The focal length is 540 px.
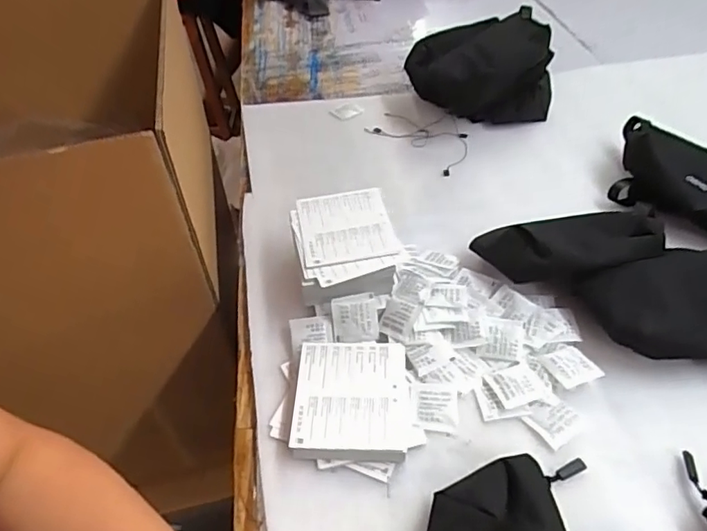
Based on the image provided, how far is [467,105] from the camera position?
2.724 feet

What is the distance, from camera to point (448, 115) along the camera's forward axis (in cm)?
82.7

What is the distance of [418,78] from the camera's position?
2.708 feet

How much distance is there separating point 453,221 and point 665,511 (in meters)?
0.341

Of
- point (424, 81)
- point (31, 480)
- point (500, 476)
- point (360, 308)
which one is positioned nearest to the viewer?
point (31, 480)

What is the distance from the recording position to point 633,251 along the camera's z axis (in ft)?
1.741

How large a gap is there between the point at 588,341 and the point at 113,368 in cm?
54.3

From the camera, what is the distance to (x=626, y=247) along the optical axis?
1.760ft

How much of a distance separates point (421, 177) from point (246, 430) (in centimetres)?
39.9

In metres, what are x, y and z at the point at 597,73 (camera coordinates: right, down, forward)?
(0.416, -0.328, 0.924)

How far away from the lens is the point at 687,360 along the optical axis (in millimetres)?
482

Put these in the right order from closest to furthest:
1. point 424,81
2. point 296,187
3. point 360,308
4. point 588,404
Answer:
point 588,404
point 360,308
point 296,187
point 424,81

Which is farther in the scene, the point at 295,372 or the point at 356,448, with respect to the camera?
the point at 295,372

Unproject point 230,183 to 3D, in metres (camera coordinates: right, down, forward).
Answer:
(-0.309, -0.206, 1.345)

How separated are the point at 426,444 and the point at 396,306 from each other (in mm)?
133

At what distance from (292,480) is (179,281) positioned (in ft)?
0.884

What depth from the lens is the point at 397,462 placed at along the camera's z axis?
43.4cm

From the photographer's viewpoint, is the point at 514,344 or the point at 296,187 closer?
the point at 514,344

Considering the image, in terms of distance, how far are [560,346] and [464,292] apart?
0.101m

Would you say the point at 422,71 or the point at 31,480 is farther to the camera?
the point at 422,71

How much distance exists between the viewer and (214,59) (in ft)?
6.519

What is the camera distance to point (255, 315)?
0.561 meters

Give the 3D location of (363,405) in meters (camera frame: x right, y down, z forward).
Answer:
(0.008, 0.115, 0.455)
